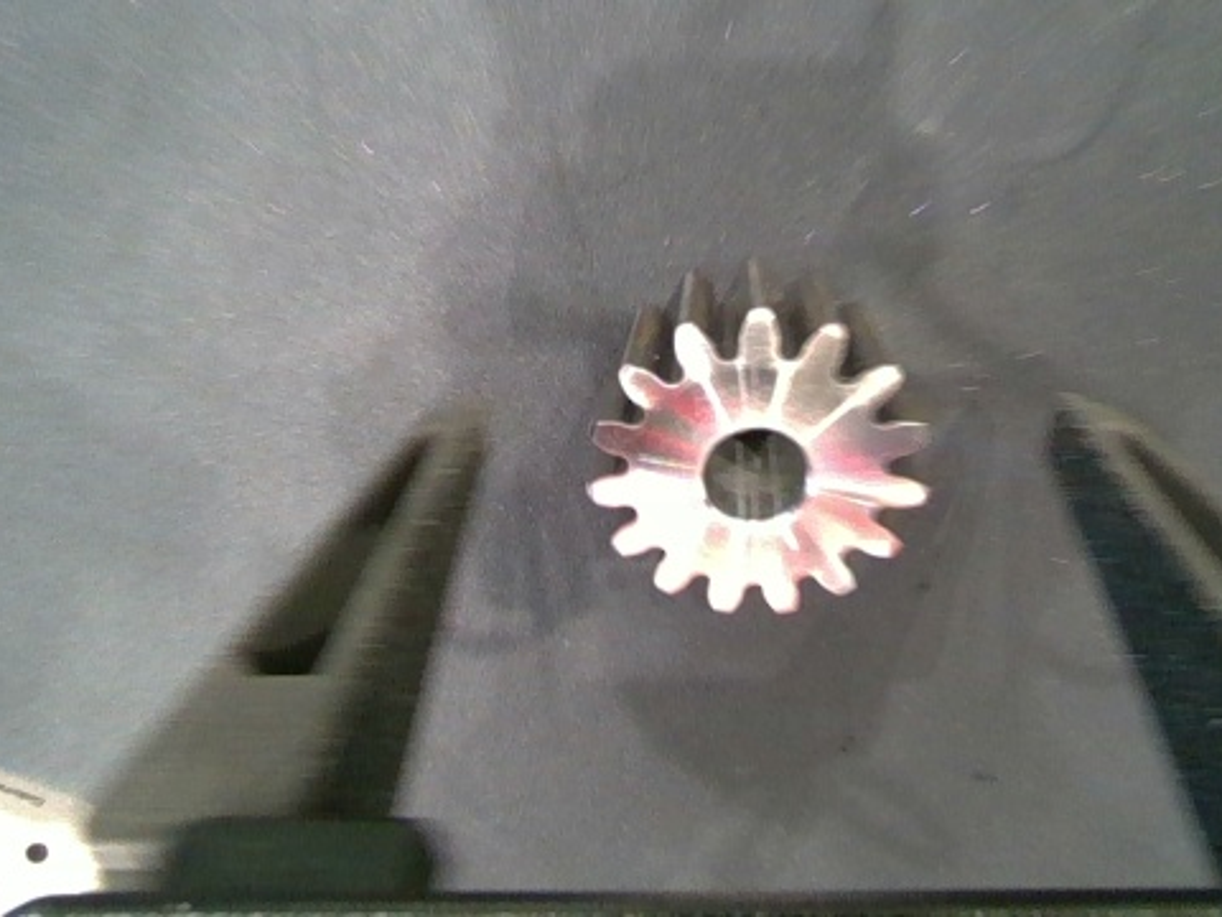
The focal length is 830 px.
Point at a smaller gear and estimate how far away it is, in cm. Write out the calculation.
Pixel: (757, 485)
Endpoints: (619, 374), (896, 541)
Span in pixels = √((896 - 619)² + (541 - 374)²) = 323 px
Physical span ≈ 4.8 cm
Depth = focal length · physical span / span in pixels = 830 · 4.8 / 323 = 12.3 cm
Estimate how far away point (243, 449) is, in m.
0.157
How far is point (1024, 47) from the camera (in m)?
0.121
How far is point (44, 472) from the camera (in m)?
0.161
